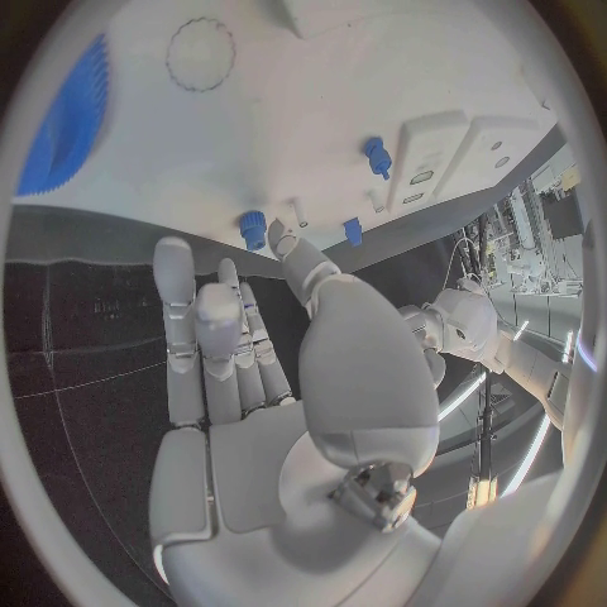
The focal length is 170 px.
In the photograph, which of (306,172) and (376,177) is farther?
(376,177)

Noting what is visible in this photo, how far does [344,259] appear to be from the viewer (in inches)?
15.84

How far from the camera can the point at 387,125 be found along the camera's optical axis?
71 mm

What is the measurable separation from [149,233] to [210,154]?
0.240 feet

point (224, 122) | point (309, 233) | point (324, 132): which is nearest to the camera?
point (224, 122)

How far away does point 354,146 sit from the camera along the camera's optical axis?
0.086 m

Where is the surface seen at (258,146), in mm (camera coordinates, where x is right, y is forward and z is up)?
(-20, 72, 64)

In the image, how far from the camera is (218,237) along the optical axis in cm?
13.9

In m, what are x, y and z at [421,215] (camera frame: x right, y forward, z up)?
(0.209, 0.229, 0.118)

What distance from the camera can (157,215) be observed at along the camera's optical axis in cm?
8.2

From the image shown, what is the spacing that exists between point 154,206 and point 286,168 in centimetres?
8.4

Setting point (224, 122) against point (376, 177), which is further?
point (376, 177)

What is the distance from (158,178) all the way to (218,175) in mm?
33

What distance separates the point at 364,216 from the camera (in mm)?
194

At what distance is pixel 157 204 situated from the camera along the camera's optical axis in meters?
0.074

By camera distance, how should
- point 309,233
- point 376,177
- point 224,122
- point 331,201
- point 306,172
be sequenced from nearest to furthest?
point 224,122
point 306,172
point 376,177
point 331,201
point 309,233

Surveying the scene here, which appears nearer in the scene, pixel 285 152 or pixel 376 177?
pixel 285 152

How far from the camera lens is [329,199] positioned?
0.140 metres

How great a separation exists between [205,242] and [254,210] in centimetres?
5.5

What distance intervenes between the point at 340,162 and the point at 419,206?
0.551 ft

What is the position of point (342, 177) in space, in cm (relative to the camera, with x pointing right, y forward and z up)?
(3.4, 11.4, 7.7)

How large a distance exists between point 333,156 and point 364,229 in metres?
0.164

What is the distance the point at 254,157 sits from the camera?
77 mm
